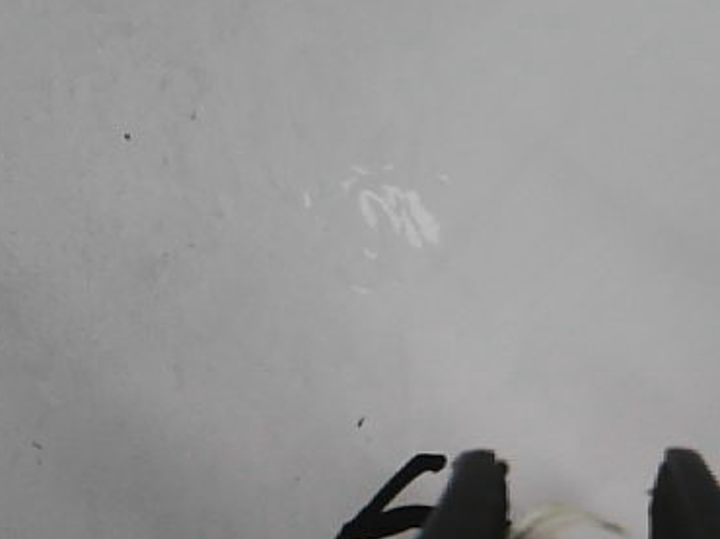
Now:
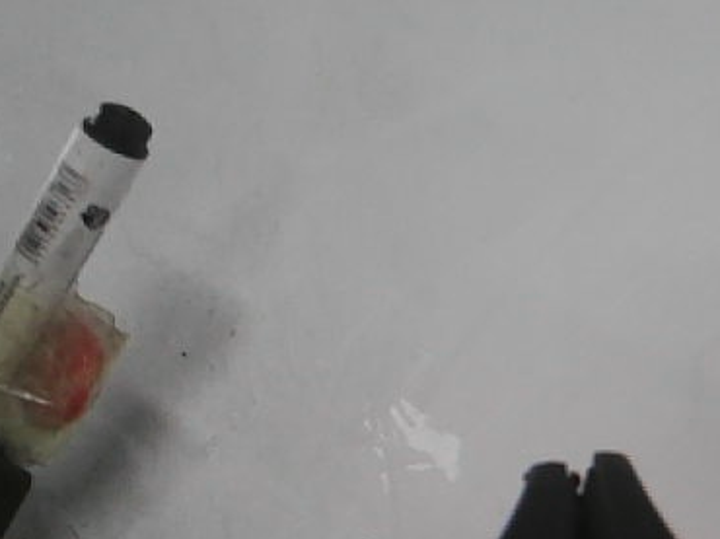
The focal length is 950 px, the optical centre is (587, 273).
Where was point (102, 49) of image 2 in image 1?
out of view
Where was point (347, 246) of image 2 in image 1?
[357, 10]
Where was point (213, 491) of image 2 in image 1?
[163, 325]
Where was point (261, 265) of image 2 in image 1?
[235, 24]
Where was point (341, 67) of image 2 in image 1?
out of view
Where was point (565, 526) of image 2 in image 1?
on the gripper
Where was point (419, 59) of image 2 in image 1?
out of view
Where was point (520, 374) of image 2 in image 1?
[594, 226]
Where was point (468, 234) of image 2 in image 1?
[533, 12]
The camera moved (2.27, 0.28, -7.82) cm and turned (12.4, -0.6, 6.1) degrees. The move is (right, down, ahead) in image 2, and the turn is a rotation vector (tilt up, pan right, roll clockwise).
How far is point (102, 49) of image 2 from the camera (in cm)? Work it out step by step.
Same point in image 1: out of view, so can't triangulate
Depth ≈ 36.3 cm
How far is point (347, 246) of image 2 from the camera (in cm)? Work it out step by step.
Same point in image 1: (357, 10)
Lens distortion: small
Corrected for the turn = (357, 10) rotated by (-12.4, 0.6, -6.1) degrees = (360, 246)
Disparity in x = 360 - 347 = 13 px
Pixels from centre = 360 - 587 = -227 px
Depth = (focal length * move right - pixels from centre * move ahead) / disparity = (950 * 2.27 - (-227) * (-7.82)) / 13 = (2156.5 - 1775.14) / 13 = 381.36 / 13 = 29.3 cm
